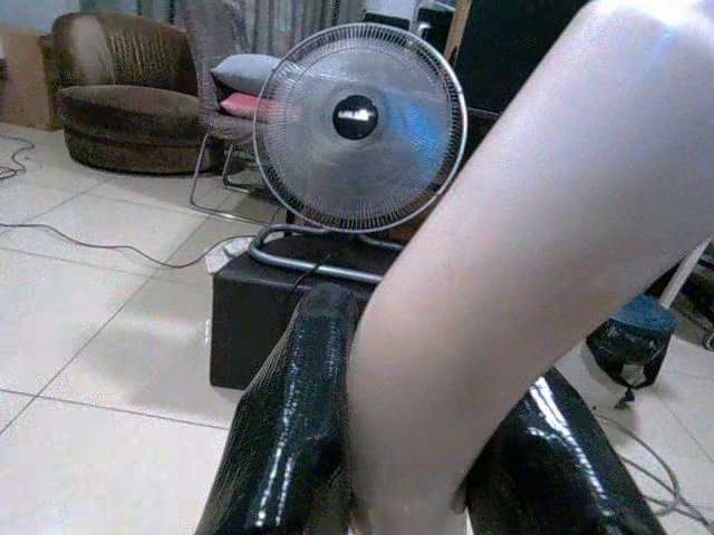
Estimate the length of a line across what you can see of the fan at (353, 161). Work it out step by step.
Real size ≈ 50.2 cm
Edges: (333, 274), (378, 24)
Size in the image = √((378 - 333)² + (274 - 24)²) = 254 px
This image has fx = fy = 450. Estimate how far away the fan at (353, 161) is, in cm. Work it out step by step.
Depth = focal length × real size / size in the image = 450 × 50.2 / 254 = 88.9 cm
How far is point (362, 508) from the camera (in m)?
0.07
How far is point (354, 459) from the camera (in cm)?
6.4
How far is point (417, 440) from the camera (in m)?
0.06
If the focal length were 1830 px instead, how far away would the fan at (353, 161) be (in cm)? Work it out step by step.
Depth = focal length × real size / size in the image = 1830 × 50.2 / 254 = 361.7 cm
